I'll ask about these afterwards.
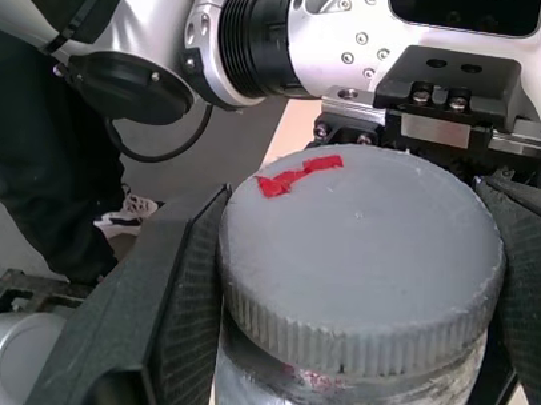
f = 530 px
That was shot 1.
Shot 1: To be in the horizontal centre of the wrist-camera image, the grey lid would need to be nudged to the left.
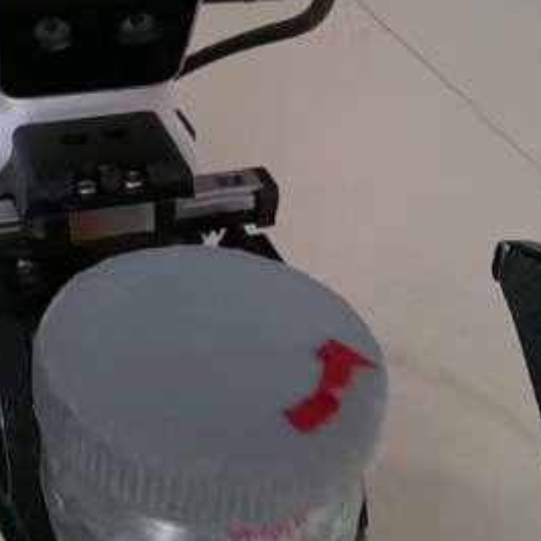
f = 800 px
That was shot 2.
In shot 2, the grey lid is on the left.
